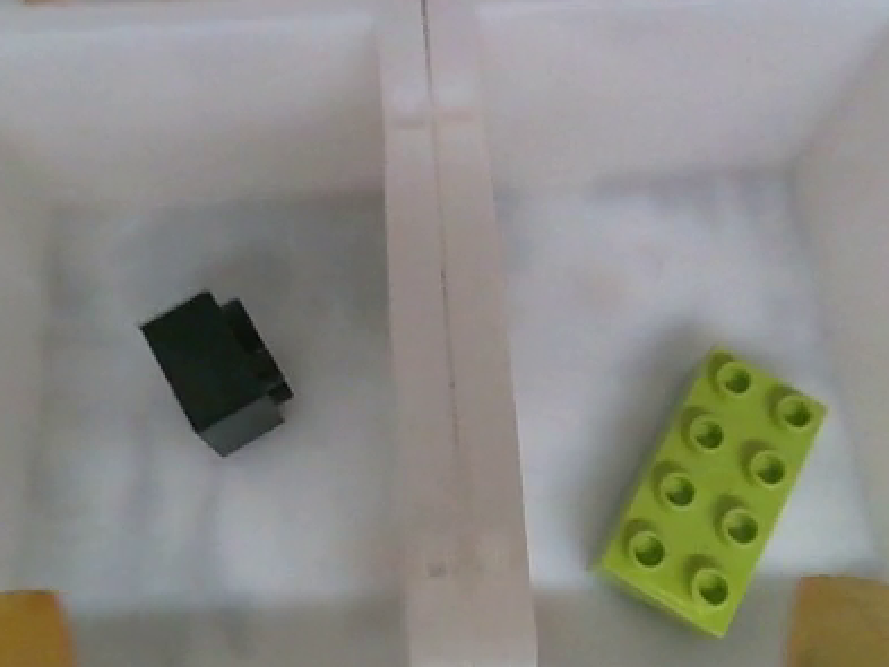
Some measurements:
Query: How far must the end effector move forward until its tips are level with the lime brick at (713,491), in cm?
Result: 10.1 cm.
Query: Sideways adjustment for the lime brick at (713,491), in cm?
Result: 7.0 cm right.
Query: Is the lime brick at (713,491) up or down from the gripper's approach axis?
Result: Down.
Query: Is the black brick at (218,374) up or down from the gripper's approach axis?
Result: Down.
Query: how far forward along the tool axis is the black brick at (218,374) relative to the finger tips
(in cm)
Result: 11.3 cm.
